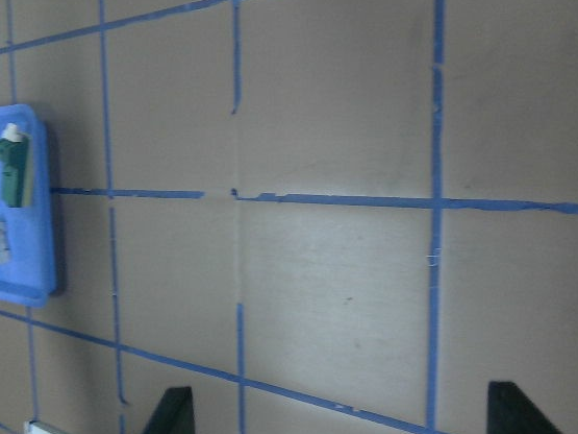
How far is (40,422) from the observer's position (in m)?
0.895

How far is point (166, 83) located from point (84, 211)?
25.6 centimetres

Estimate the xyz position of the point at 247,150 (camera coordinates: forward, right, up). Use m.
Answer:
(0.593, -0.051, 0.081)

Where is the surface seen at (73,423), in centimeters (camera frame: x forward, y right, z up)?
(83.9, -37.1, -35.4)

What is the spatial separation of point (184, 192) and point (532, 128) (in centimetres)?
42.5

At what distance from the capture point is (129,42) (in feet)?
2.247

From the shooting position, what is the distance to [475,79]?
448 mm

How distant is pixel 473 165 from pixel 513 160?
0.117ft

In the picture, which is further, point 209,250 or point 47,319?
point 47,319

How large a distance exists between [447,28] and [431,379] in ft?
1.139

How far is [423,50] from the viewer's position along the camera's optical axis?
471 millimetres

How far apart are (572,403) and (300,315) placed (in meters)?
0.286

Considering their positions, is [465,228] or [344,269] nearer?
[465,228]

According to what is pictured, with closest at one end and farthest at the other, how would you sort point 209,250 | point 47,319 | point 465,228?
point 465,228
point 209,250
point 47,319

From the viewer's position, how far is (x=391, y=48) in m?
0.488

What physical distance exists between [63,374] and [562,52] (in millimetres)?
864

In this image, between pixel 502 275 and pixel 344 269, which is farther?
pixel 344 269

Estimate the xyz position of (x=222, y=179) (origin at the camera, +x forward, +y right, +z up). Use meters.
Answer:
(0.618, -0.084, 0.047)

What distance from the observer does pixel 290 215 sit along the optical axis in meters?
0.569

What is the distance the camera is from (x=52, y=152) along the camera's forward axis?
2.628ft

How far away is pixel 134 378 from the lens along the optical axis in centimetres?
74.2

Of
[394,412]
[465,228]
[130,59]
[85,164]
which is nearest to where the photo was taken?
[465,228]

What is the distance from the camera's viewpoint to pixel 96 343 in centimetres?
78.4
